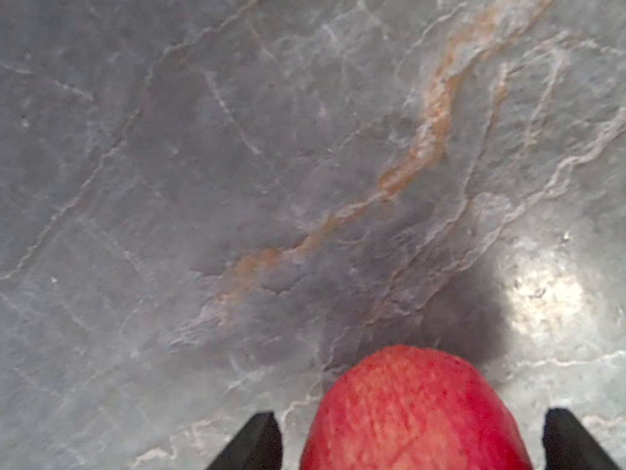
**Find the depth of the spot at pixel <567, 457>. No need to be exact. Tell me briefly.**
Close to 0.07 m.

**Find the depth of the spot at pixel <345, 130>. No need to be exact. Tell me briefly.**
Close to 0.10 m.

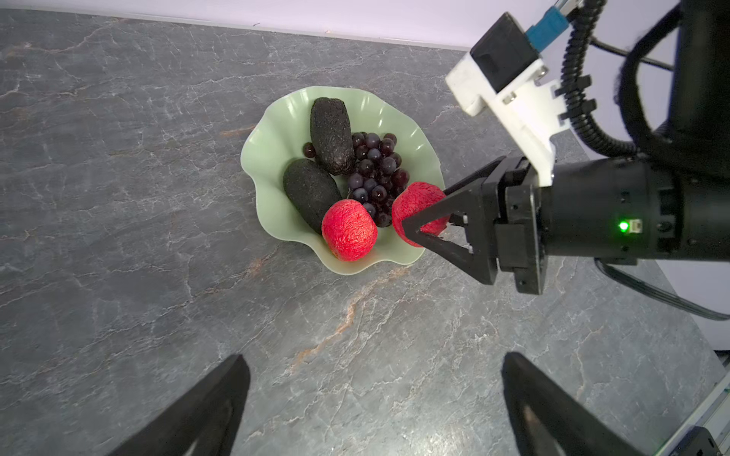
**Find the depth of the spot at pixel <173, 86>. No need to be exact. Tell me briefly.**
Close to 0.33 m.

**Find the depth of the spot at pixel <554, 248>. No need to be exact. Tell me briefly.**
Close to 0.16 m.

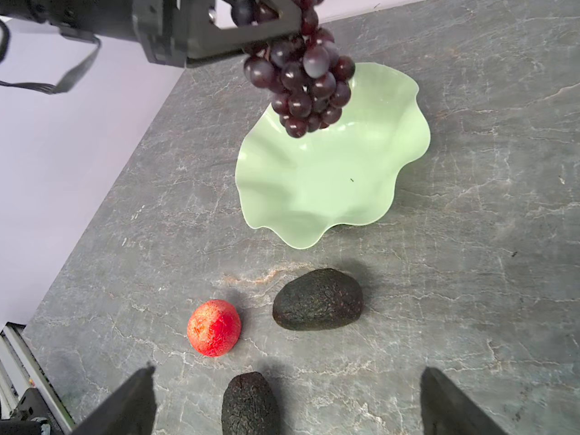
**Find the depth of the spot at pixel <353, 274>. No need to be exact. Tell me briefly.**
Close to 0.32 m.

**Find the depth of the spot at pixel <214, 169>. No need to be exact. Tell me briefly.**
Close to 0.52 m.

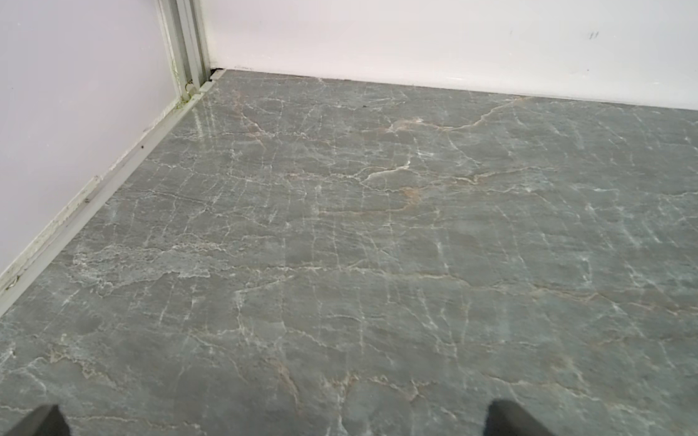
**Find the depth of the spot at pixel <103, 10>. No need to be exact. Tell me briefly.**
Close to 0.33 m.

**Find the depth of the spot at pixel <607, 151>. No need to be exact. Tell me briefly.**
Close to 0.36 m.

